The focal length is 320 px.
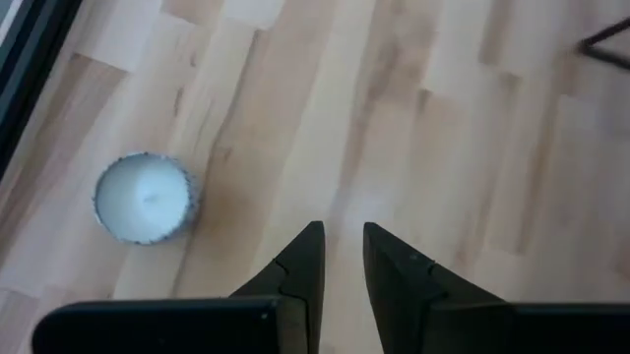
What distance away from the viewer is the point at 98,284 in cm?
22.5

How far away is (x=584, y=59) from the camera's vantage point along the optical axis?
0.991 feet

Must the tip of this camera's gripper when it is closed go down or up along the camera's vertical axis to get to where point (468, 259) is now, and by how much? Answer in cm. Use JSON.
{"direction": "down", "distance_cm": 4.7}

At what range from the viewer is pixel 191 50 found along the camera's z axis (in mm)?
248

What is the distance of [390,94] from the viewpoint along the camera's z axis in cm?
26.9

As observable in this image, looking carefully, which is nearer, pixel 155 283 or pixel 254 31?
pixel 155 283

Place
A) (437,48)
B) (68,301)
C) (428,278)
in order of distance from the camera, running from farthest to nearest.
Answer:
(437,48) > (68,301) > (428,278)

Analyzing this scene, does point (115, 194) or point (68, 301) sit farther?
point (68, 301)

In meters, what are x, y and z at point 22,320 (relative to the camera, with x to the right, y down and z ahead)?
(-0.202, 0.096, 0.216)

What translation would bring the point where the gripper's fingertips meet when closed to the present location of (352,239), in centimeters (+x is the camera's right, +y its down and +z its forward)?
(1.8, 2.8, 14.4)

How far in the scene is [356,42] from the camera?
268mm

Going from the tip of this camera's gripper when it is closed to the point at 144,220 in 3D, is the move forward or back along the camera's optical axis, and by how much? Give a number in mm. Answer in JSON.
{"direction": "forward", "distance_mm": 93}

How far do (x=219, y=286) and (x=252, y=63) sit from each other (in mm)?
175

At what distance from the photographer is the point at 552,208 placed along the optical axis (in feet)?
0.93

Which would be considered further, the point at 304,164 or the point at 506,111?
the point at 506,111

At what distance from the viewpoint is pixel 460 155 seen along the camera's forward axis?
10.77 inches

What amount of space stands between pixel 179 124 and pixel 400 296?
8.72 inches

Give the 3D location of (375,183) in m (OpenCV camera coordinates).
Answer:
(0.047, 0.002, 0.260)

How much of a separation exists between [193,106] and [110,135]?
0.06m

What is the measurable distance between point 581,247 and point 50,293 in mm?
428

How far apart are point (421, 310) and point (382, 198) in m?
0.20

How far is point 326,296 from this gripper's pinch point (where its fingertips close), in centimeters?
15.5

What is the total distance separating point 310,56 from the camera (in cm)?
26.2

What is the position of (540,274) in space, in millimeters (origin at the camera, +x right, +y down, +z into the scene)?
(194, 82, 275)

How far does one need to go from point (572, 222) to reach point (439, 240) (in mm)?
130

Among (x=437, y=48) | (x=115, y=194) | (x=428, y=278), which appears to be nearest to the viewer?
(x=428, y=278)

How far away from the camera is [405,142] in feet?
0.88
